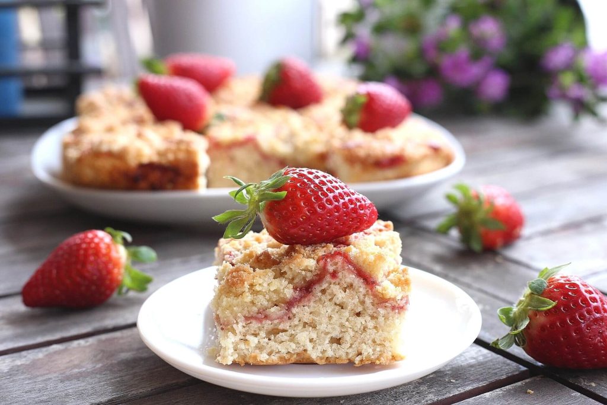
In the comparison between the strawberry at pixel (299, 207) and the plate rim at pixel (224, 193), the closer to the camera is the strawberry.
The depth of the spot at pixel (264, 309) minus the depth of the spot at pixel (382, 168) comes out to -163 millimeters.
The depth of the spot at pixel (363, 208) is 427 millimeters.
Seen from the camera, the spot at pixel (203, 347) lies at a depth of 422 millimeters.
